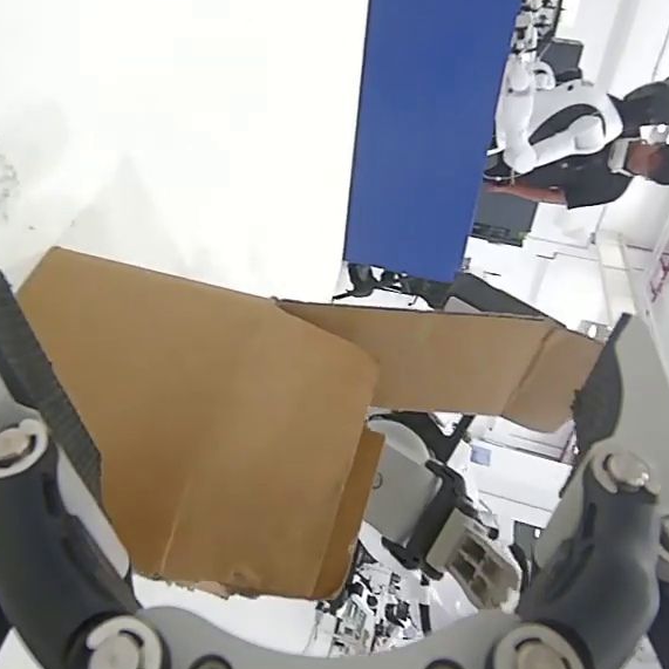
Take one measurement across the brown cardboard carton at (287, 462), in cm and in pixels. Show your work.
True size ≈ 8.5 cm
Endpoints: (269, 593), (311, 303)
Size in pixels = √((311 − 269)² + (593 − 303)²) = 293 px
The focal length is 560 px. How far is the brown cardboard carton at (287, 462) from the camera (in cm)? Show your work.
Depth = focal length × true size / size in pixels = 560 × 8.5 / 293 = 16.2 cm
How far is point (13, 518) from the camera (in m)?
0.068
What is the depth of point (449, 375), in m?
0.191
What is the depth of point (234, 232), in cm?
32.0
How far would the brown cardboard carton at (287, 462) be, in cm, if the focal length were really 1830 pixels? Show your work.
Depth = focal length × true size / size in pixels = 1830 × 8.5 / 293 = 53.1 cm
